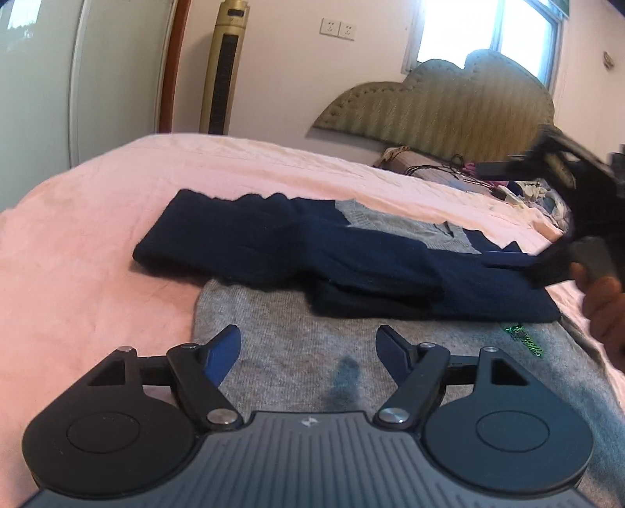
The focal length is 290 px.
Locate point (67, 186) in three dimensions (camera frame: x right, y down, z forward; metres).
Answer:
(-0.313, -0.098, 0.277)

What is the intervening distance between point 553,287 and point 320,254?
37.7 centimetres

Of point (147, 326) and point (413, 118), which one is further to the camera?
point (413, 118)

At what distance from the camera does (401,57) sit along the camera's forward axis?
117.1 centimetres

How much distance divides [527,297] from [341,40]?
1405 mm

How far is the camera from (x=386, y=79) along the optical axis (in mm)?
1230

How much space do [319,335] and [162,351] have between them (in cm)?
9.6

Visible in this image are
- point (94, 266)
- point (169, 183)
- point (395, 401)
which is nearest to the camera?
point (395, 401)

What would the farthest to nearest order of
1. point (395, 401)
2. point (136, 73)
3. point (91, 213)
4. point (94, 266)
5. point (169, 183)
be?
point (136, 73), point (169, 183), point (91, 213), point (94, 266), point (395, 401)

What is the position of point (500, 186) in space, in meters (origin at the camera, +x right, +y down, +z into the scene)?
(0.935, -0.365, 1.172)

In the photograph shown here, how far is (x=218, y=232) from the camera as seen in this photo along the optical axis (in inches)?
9.52

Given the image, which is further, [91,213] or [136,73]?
[136,73]

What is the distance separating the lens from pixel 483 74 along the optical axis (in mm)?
1153

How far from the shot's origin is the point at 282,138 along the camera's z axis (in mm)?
1371

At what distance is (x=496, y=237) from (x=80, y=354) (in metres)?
0.58

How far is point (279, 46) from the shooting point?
1118 mm

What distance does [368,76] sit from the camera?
121.8 centimetres

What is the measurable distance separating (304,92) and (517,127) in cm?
129.7

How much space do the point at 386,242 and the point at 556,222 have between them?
1.28 m

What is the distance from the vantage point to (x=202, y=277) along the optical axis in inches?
8.21

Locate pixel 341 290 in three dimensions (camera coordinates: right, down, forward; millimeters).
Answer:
(25, 21, 213)

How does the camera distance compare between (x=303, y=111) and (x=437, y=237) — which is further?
(x=303, y=111)

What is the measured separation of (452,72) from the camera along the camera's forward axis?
1.16 m
